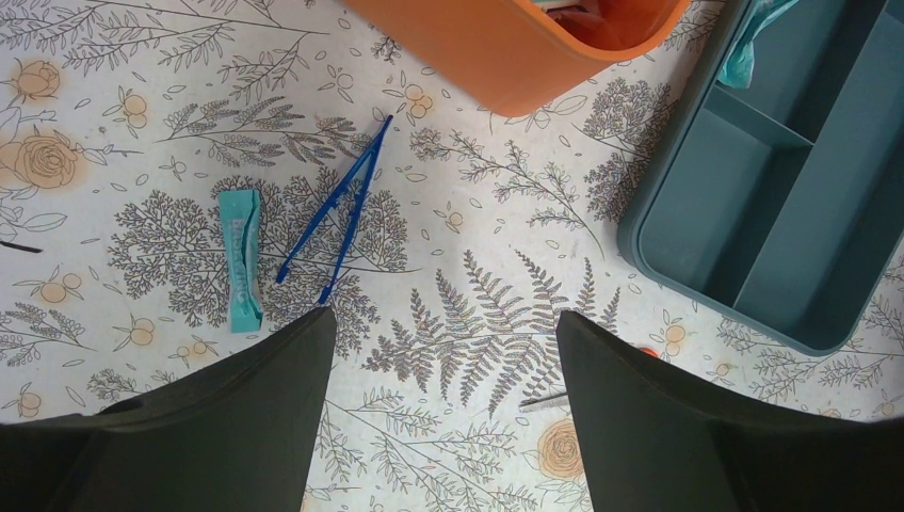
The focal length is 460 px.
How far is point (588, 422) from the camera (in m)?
0.12
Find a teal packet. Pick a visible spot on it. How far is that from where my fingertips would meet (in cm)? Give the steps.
Where the fingertips would meet: pixel (447, 319), depth ≈ 14.9 cm
Teal packet: pixel (242, 260), depth ≈ 23.7 cm
Ahead = object depth - fingertip depth = 23.7 - 14.9 = 8.8 cm
Right of the fingertips ≈ -10.8 cm
Down from the fingertips ≈ -1.9 cm
Straight-line distance = sqrt(ahead^2 + right^2 + down^2) = sqrt(8.8^2 + (-10.8)^2 + (-1.9)^2) = 14.1 cm
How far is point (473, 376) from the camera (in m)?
0.27
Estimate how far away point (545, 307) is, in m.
0.27
